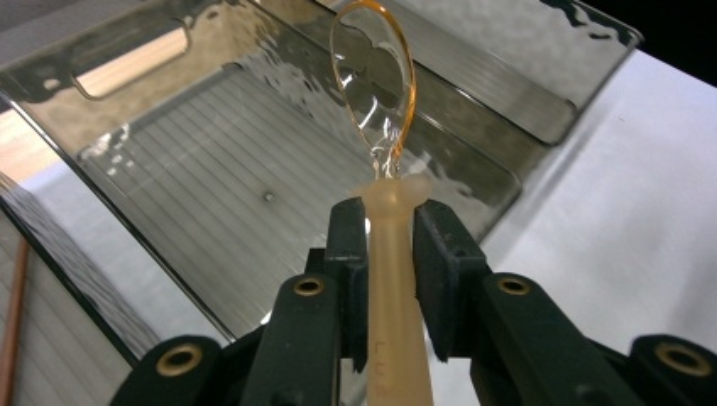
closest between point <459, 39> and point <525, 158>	point <525, 158>
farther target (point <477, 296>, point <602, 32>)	point <602, 32>
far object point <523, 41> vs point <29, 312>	point <523, 41>
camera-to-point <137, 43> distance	26 centimetres
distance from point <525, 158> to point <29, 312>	31 centimetres
